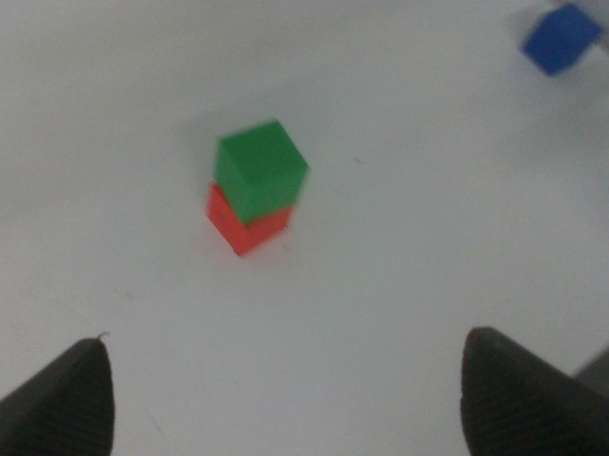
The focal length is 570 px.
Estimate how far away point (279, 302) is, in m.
0.47
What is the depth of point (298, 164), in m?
0.41
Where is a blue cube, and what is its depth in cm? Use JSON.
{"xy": [565, 33], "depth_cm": 59.7}
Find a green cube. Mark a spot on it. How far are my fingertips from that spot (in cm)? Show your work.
Where the fingertips would meet: at (286, 377), depth ≈ 11.9 cm
Green cube: at (260, 170), depth ≈ 40.1 cm
Forward = object depth - fingertip depth = 40.1 - 11.9 = 28.2 cm
Right of the fingertips ≈ -0.9 cm
Down from the fingertips ≈ -7.2 cm
Total distance = √(forward² + right² + down²) = √(28.2² + (-0.9)² + (-7.2)²) = 29.1 cm
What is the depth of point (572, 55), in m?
0.61
